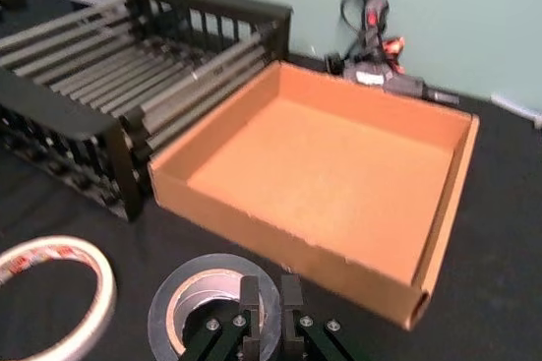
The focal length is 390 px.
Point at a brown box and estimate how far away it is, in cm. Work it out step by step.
Position in the image: (333, 177)
Edges: (214, 109), (451, 227)
Size in the image = sqrt((451 - 214)^2 + (227 - 109)^2) = 265 px
Actual size: about 20.6 cm
Distance = focal length * actual size / size in the image = 390 * 20.6 / 265 = 30.3 cm
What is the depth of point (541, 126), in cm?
39.2
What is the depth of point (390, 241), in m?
0.280
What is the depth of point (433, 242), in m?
0.248
